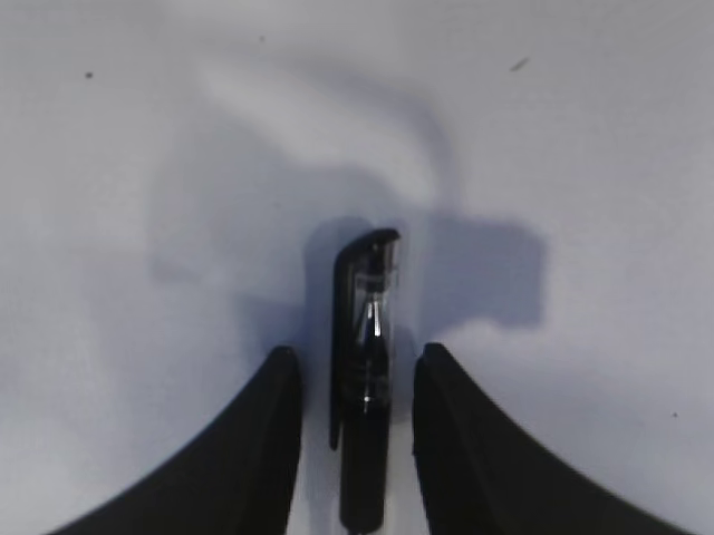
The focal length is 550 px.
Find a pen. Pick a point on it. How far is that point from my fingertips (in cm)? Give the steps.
Where the fingertips would meet: at (354, 361), depth ≈ 12.1 cm
Pen: at (365, 266), depth ≈ 11.2 cm
Forward = object depth − fingertip depth = 11.2 − 12.1 = -0.9 cm
Right of the fingertips ≈ 0.2 cm
Down from the fingertips ≈ -2.1 cm
Distance = √(forward² + right² + down²) = √((-0.9)² + 0.2² + (-2.1)²) = 2.3 cm
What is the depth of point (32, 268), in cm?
11.3
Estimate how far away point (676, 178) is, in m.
0.119
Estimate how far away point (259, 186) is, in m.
0.112
